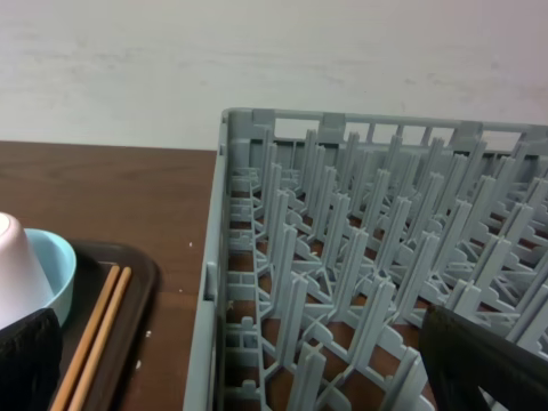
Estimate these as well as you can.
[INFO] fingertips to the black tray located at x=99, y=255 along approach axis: 24.0 centimetres
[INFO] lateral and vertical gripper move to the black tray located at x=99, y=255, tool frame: Left: 13.3 centimetres; down: 12.8 centimetres
